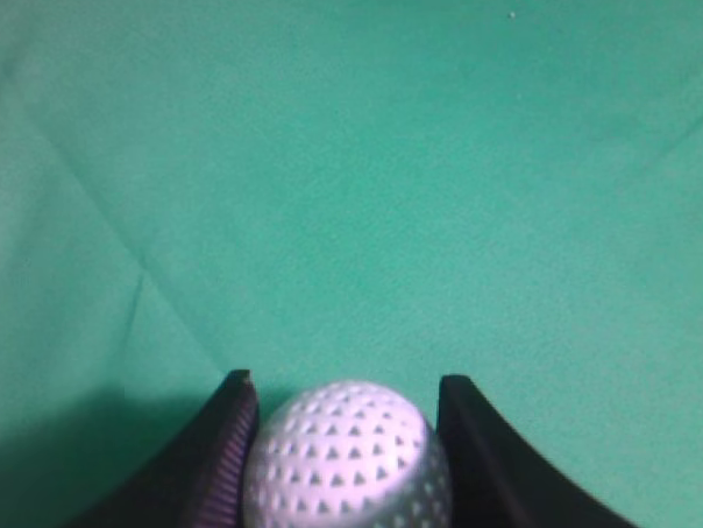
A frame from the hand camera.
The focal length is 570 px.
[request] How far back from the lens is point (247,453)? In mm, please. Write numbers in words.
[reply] one hundred one millimetres
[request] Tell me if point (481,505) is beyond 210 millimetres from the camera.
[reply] no
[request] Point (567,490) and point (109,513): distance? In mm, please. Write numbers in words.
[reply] fifty-eight millimetres
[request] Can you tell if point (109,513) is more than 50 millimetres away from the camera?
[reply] yes
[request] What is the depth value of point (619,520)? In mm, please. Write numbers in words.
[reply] seventy millimetres
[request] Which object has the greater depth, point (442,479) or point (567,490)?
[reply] point (442,479)
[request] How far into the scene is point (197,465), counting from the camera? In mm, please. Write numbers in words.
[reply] eighty-one millimetres
